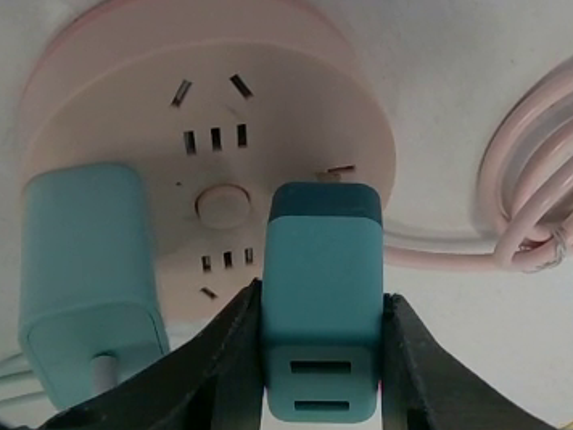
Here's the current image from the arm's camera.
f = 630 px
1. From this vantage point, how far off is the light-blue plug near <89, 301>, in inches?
4.8 inches
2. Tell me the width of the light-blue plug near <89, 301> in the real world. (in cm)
2.6 centimeters
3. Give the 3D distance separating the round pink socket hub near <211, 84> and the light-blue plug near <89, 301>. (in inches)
2.1 inches
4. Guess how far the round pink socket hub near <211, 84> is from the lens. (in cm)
14.2 centimeters
